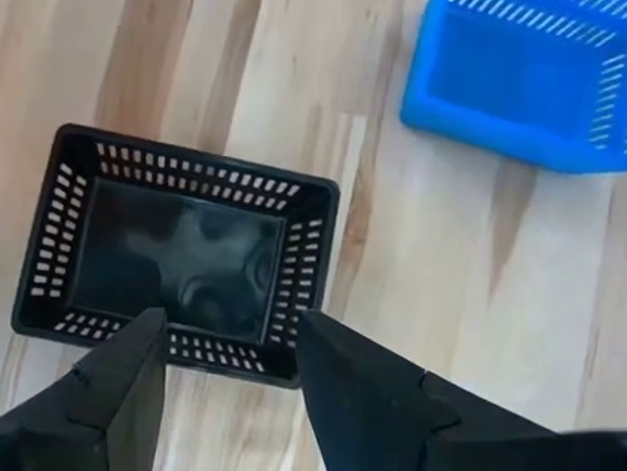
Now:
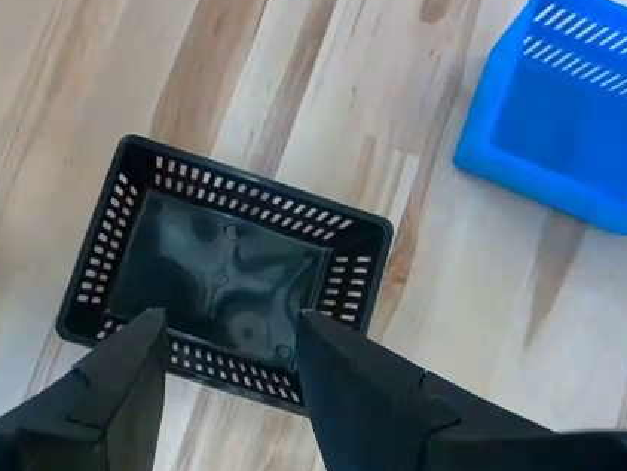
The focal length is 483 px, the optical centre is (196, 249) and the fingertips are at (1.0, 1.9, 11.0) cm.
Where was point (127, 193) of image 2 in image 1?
[73, 184]
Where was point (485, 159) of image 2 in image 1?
[430, 113]
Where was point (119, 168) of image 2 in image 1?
[60, 159]
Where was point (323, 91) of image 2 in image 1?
[264, 63]
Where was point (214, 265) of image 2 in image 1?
[171, 246]
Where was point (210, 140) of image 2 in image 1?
[155, 123]
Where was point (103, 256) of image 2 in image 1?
[55, 248]
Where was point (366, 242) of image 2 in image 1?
[315, 206]
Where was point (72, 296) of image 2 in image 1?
[24, 290]
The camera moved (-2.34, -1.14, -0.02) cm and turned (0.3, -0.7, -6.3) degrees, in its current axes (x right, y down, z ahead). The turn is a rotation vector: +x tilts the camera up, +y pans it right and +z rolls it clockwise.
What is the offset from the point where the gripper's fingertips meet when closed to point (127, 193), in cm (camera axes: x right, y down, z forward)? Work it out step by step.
Same point in image 1: (73, 184)
Lens distortion: small
With the camera's turn undone = (73, 184) rotated by (-0.3, 0.7, 6.3) degrees = (87, 174)
Shift in x = 87 - 127 = -40 px
Pixels from centre = 87 - 196 = -109 px
Depth = (focal length * move right - pixels from centre * move ahead) / shift = (483 * (-2.34) - (-109) * (-0.02)) / (-40) = (-1130.22 - 2.18) / (-40) = -1132.4 / (-40) = 28.3 cm
Right of the camera = (x - centre x) * depth / focal length = (127 - 196) * 28.3 / 483 = -4.0 cm
Down from the camera = (y - centre y) * depth / focal length = (193 - 249) * 28.3 / 483 = -3.3 cm
Offset = (right, down, depth) - fingertips = (-4.0, -3.3, 28.3) - (1.0, 1.9, 11.0) = (-5.0, -5.2, 17.3) cm
Between the fingers? no
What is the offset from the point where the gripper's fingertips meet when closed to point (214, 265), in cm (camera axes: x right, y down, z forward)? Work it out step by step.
Same point in image 1: (171, 246)
Lens distortion: small
With the camera's turn undone = (171, 246) rotated by (-0.3, 0.7, 6.3) degrees = (177, 246)
Shift in x = 177 - 214 = -37 px
Pixels from centre = 177 - 196 = -19 px
Depth = (focal length * move right - pixels from centre * move ahead) / shift = (483 * (-2.34) - (-19) * (-0.02)) / (-37) = (-1130.22 - 0.38) / (-37) = -1130.6 / (-37) = 30.6 cm
Right of the camera = (x - centre x) * depth / focal length = (214 - 196) * 30.6 / 483 = 1.1 cm
Down from the camera = (y - centre y) * depth / focal length = (265 - 249) * 30.6 / 483 = 1.0 cm
Offset = (right, down, depth) - fingertips = (1.1, 1.0, 30.6) - (1.0, 1.9, 11.0) = (0.1, -0.9, 19.6) cm
Between the fingers? no
